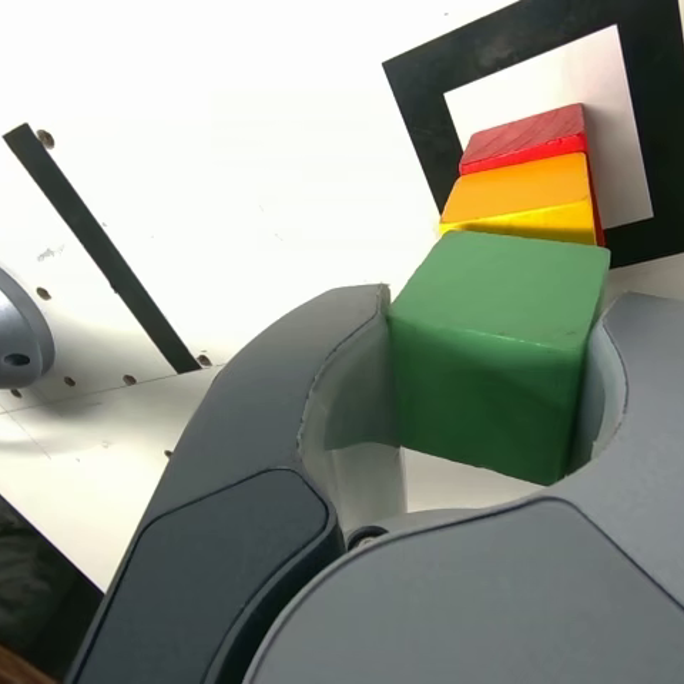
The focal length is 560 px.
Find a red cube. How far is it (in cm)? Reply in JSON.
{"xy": [530, 140], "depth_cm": 17.7}
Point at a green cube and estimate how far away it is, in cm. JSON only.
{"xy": [502, 351], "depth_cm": 10.4}
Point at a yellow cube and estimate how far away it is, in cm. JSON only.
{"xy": [530, 197], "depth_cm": 14.6}
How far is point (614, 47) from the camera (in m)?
0.184
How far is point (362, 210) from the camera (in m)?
0.242
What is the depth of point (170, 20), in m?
0.216
